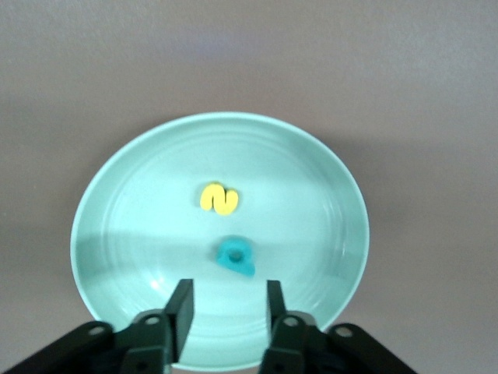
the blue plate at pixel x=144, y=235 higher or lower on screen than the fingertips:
higher
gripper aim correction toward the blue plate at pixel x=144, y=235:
6 cm to the left / 2 cm up
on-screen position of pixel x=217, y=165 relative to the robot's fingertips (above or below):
above
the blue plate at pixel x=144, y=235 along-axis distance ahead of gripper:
5 cm
